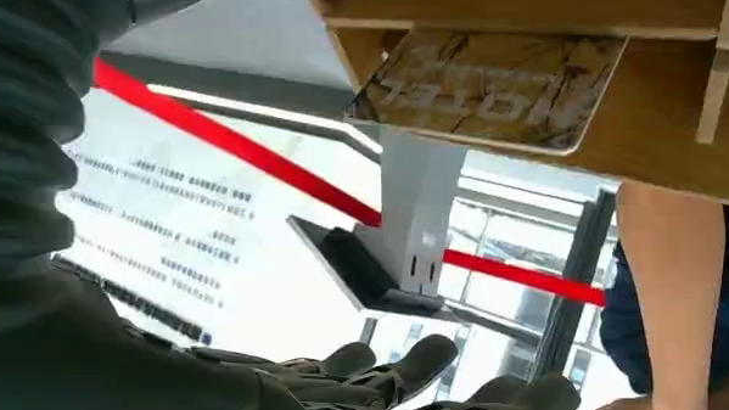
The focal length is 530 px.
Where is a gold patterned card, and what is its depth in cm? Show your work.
Location: (483, 89)
Edge pixels: (362, 88), (601, 96)
Size in pixels = sqrt((601 - 362)^2 + (96 - 88)^2) = 239 px
Real size: about 5.4 cm
Distance = focal length * real size / size in pixels = 530 * 5.4 / 239 = 12.0 cm
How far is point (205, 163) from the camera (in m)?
3.282
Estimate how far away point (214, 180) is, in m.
3.236
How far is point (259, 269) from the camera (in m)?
3.033
